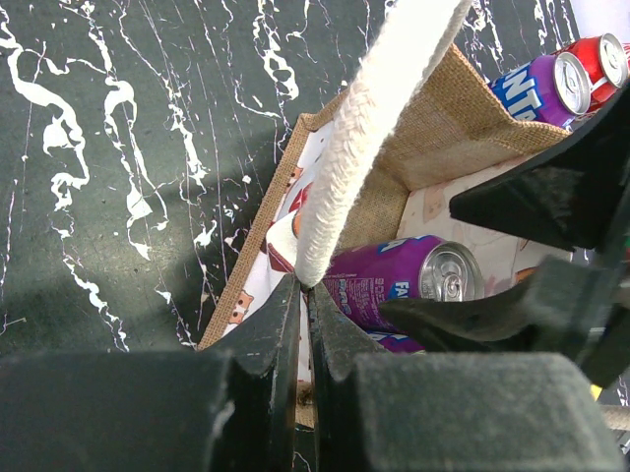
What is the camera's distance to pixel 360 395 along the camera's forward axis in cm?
3.2

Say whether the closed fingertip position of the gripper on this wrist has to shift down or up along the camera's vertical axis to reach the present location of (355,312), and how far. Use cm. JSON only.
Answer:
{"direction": "down", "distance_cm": 3.1}

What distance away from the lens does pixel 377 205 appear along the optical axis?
1.136ft

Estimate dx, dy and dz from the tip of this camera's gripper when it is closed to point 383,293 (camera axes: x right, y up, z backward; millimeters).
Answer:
(47, -14, -83)

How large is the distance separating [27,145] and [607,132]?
0.980 feet

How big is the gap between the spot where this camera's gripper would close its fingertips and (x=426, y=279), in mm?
96

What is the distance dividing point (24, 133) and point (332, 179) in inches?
8.88

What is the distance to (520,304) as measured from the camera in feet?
0.36

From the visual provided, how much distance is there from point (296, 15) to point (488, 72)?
25.7cm

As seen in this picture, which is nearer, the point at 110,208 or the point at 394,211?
the point at 110,208

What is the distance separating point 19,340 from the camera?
214mm

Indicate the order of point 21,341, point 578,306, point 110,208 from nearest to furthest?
point 578,306 → point 21,341 → point 110,208

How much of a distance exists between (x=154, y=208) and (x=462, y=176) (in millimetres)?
229

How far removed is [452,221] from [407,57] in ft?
0.80

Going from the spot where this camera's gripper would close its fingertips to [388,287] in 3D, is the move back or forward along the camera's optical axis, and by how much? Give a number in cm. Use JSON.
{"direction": "forward", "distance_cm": 7.9}

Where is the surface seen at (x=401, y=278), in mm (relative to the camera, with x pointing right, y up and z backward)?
(53, -23, -222)

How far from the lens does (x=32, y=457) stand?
2.9cm

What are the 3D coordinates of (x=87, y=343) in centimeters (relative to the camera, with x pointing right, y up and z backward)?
(-13.3, -6.3, -23.0)

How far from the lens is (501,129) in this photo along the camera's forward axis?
208 millimetres

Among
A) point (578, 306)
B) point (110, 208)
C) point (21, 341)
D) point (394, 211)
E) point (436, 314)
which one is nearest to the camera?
point (578, 306)

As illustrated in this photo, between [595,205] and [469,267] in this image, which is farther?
[469,267]

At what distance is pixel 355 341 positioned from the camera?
0.285 feet

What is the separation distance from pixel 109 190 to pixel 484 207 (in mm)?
231

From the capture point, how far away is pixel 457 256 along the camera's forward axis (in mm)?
232

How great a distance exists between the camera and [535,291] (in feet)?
0.34

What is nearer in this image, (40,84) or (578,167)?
(578,167)

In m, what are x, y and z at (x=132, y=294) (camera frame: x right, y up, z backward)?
(-0.112, -0.036, -0.245)
